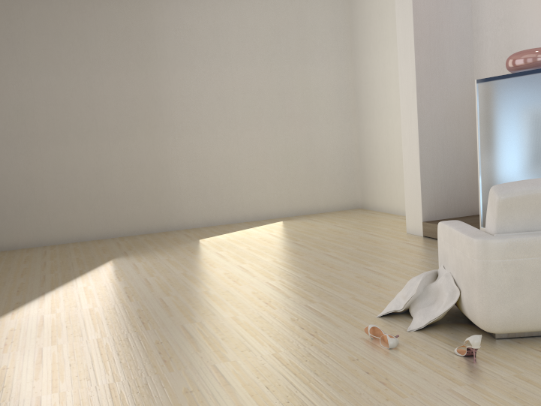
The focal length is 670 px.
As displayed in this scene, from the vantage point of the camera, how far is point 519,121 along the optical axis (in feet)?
18.4

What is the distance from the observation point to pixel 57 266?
714cm

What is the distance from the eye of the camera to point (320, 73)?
391 inches

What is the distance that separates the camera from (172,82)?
30.3 ft

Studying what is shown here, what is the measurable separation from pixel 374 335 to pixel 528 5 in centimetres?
408

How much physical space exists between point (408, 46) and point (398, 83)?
1735 millimetres

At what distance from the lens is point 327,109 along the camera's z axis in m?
9.99

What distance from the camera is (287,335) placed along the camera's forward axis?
4.00 meters

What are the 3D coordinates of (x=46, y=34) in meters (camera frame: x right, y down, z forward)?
(-2.90, -2.17, 8.70)

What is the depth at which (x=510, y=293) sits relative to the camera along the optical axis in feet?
11.5

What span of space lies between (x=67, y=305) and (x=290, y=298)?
180cm

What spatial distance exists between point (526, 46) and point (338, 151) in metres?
3.98

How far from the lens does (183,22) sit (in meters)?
9.24

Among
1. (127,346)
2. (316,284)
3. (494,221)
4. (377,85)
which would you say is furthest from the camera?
(377,85)

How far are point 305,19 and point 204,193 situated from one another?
291 cm

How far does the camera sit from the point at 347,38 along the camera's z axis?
10.0 metres

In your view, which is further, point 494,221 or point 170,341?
point 170,341

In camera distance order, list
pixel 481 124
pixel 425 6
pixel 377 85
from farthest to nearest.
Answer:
pixel 377 85 → pixel 425 6 → pixel 481 124

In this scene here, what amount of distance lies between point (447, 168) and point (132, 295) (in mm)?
3709

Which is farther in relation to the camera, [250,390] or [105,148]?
[105,148]

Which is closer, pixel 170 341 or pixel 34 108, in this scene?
pixel 170 341

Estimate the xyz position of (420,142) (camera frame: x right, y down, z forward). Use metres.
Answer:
(1.59, -0.63, 7.11)

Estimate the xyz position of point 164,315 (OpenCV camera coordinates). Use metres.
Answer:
(-0.76, 0.80, 4.71)
